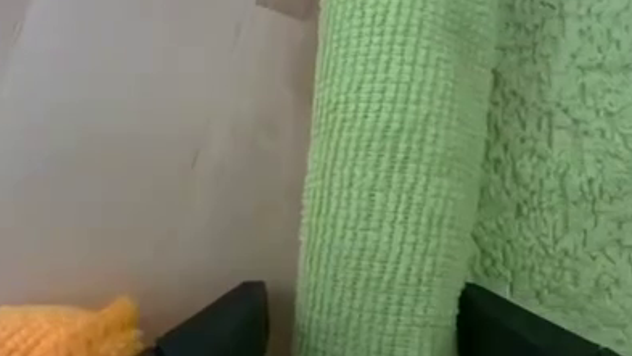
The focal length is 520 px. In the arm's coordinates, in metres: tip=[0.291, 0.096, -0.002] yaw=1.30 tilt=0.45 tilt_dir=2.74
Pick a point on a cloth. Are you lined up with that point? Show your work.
Cloth: pixel (566, 144)
Going straight down, the gripper lands at: (359, 304)
Error right in the image ~ 0.044 m
Error up in the image ~ 0.034 m
Image right, in the arm's axes = (cos(yaw), sin(yaw)) = (cos(1.30), sin(1.30)) = (0.267, 0.964)
Image up, in the arm's axes = (-sin(yaw), cos(yaw)) = (-0.964, 0.267)
Move = error right * image right + error up * image up = 0.044 * (0.267, 0.964) + 0.034 * (-0.964, 0.267) = (-0.021, 0.051) m
Target = tip + move = (0.291, 0.096) + (-0.021, 0.051) = (0.270, 0.147) m
Distance to move = sqrt((-0.021)**2 + 0.051**2) = 0.055 m
Lined up (within 0.02 m)? 0.055 >= 0.02, so no
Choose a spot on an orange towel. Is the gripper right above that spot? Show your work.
Orange towel: pixel (12, 355)
Going straight down, the gripper lands at: (359, 304)
Error right in the image ~ -0.060 m
Error up in the image ~ -0.005 m
Image right, in the arm's axes = (cos(yaw), sin(yaw)) = (cos(1.30), sin(1.30)) = (0.267, 0.964)
Image up, in the arm's axes = (-sin(yaw), cos(yaw)) = (-0.964, 0.267)
Move = error right * image right + error up * image up = -0.060 * (0.267, 0.964) + (-0.005) * (-0.964, 0.267) = (-0.011, -0.059) m
Target = tip + move = (0.291, 0.096) + (-0.011, -0.059) = (0.280, 0.037) m
Distance to move = sqrt((-0.011)**2 + (-0.059)**2) = 0.060 m
Lined up (within 0.02 m)? 0.060 >= 0.02, so no
